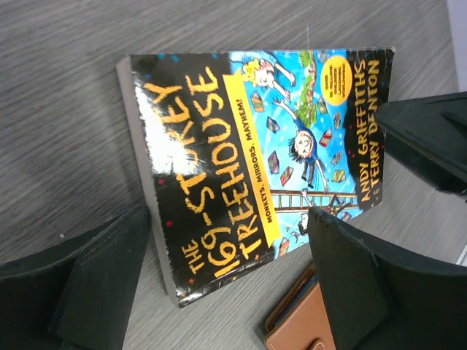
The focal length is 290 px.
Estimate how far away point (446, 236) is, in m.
0.39
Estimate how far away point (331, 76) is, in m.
0.19
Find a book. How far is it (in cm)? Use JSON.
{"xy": [228, 127], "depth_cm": 15.1}
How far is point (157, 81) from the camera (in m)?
0.13
